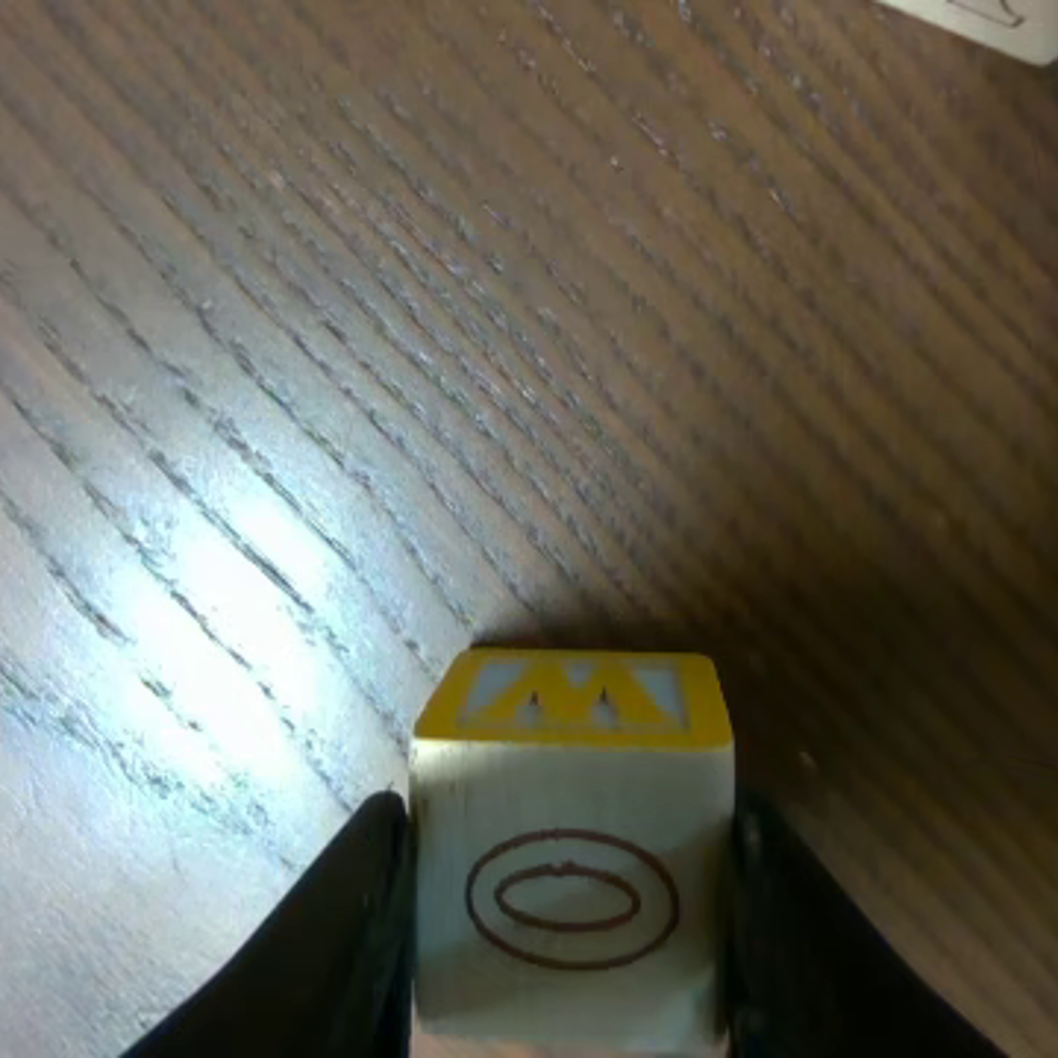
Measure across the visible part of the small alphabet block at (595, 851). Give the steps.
Actual size ≈ 2.8 cm
Edge pixels: (415, 845), (726, 856)
Size in pixels = √((726 - 415)² + (856 - 845)²) = 311 px
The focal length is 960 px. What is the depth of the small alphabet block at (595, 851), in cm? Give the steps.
Depth = focal length × actual size / size in pixels = 960 × 2.8 / 311 = 8.6 cm
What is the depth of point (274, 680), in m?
0.12
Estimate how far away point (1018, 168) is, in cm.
10.1
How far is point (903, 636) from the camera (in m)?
0.11
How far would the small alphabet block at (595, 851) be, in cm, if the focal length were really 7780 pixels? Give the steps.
Depth = focal length × actual size / size in pixels = 7780 × 2.8 / 311 = 70.0 cm
